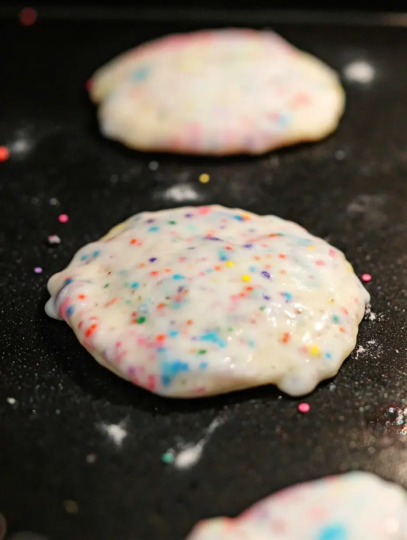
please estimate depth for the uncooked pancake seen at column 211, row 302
Close to 29.7 centimeters.

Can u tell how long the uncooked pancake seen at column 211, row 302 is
Probably 9.8 centimeters.

